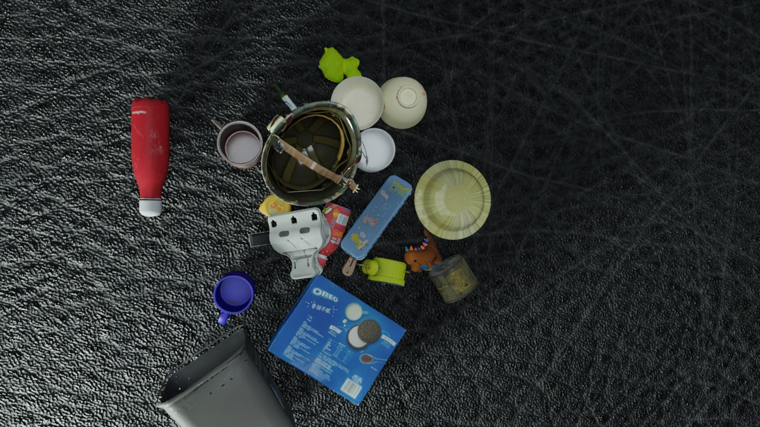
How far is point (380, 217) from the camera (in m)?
1.171
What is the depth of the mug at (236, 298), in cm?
114.1
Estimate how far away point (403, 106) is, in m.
1.170
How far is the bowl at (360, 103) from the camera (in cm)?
118.7
